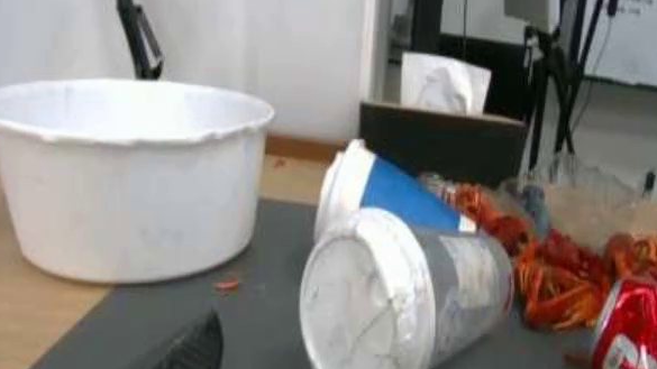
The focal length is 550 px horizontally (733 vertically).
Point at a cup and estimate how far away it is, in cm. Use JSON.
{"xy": [398, 296], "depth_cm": 28.5}
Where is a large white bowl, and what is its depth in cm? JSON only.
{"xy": [131, 178], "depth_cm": 38.4}
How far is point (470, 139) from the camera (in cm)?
75.2
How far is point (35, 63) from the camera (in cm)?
83.6
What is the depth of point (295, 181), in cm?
70.9
